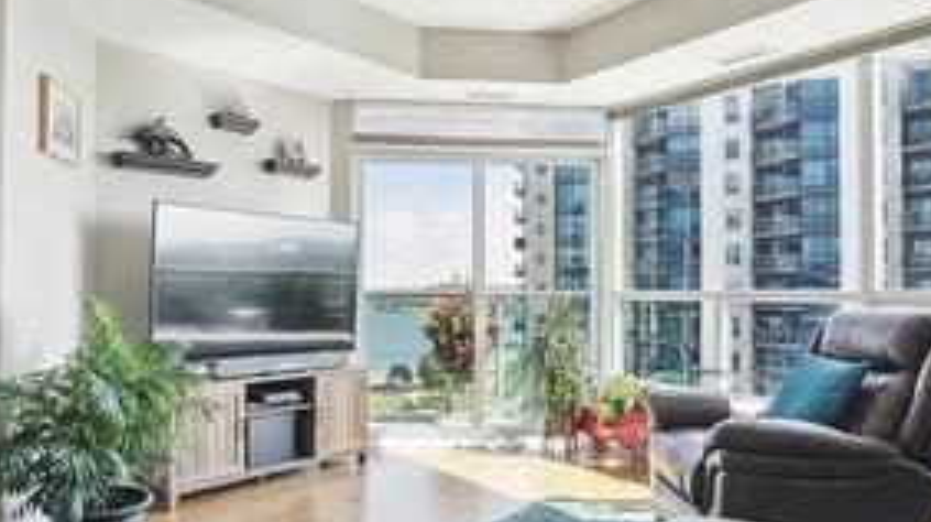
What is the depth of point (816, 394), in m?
2.72
